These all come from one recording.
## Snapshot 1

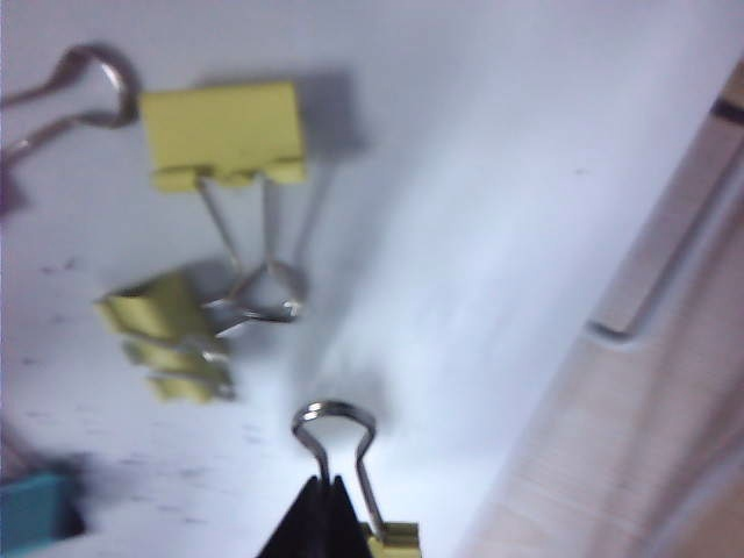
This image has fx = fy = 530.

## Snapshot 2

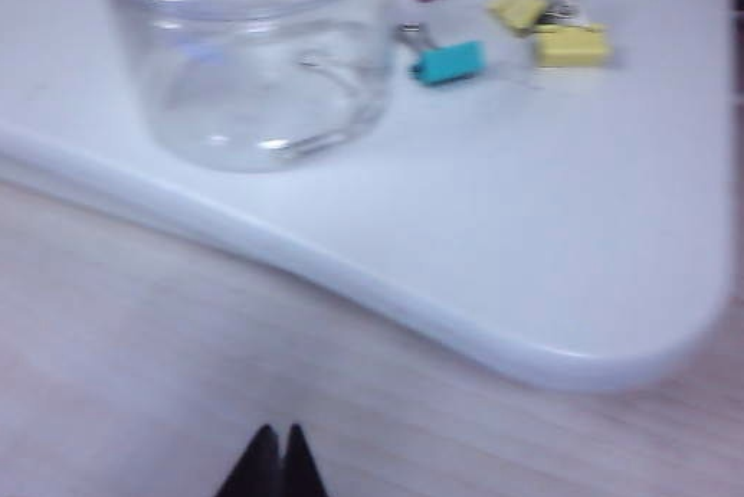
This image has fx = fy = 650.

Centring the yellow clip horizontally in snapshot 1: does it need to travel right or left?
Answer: right
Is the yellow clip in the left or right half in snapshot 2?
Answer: right
